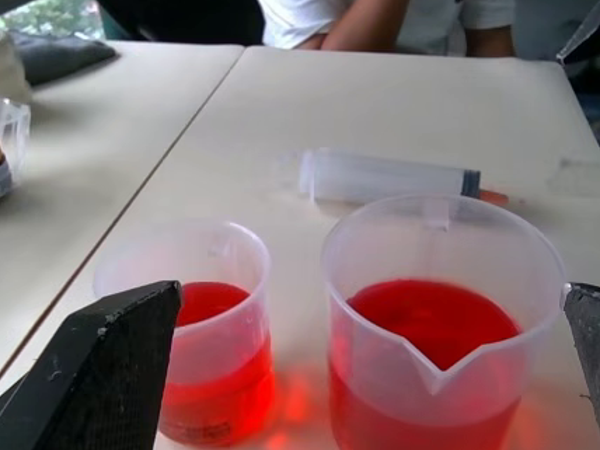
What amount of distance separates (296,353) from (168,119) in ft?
1.101

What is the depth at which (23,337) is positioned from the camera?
0.325m

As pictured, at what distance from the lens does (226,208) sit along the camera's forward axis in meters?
0.431

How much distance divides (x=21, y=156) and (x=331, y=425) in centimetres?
36.5

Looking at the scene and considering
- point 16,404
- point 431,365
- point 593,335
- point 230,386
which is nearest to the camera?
point 16,404

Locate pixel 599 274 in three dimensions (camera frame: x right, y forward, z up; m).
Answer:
(0.197, 0.353, -0.032)

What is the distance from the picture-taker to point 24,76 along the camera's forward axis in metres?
0.574

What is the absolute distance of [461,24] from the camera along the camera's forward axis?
0.995m

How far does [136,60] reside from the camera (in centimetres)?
71.2

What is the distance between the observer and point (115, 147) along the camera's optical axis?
517 mm

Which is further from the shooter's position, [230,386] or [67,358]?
[230,386]

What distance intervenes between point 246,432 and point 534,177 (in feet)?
1.063

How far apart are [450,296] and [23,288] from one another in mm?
270

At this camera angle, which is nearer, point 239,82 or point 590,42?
point 590,42

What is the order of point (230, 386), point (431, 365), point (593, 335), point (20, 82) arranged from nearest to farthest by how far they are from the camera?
1. point (593, 335)
2. point (431, 365)
3. point (230, 386)
4. point (20, 82)

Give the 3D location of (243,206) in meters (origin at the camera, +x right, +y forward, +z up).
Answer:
(-0.043, 0.430, 0.013)

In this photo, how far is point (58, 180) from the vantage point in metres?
0.472

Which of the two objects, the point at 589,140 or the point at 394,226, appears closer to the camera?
the point at 394,226

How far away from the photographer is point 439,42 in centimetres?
96.3

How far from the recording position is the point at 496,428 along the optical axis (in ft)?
0.701

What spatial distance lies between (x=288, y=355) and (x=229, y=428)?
6.4 centimetres

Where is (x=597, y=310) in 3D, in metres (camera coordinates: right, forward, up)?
(0.048, 0.086, -0.014)

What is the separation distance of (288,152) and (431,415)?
0.334 meters
